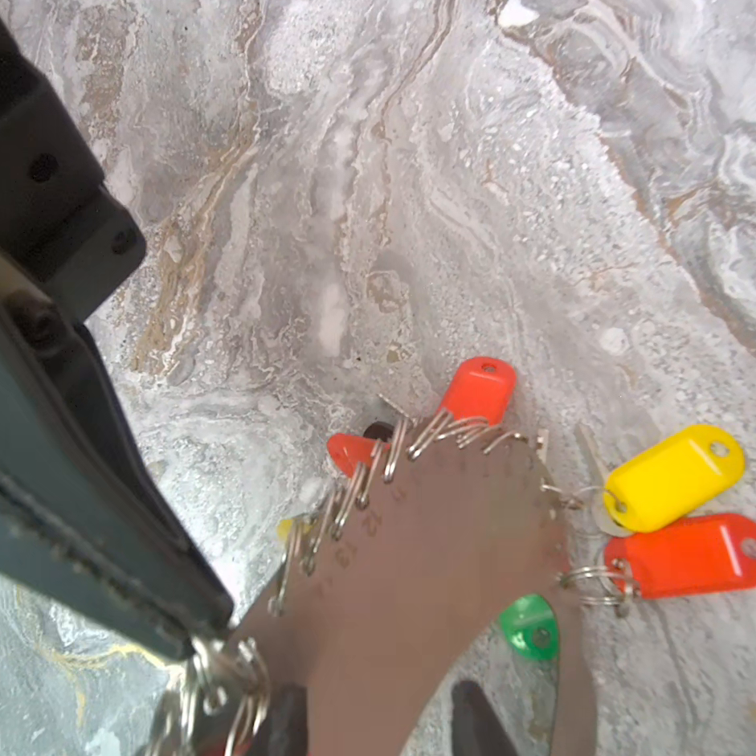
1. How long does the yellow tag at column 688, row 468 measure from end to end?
Around 4.7 centimeters, longest side.
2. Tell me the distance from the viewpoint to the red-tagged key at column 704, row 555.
The camera is 16.6 centimeters from the red-tagged key at column 704, row 555.
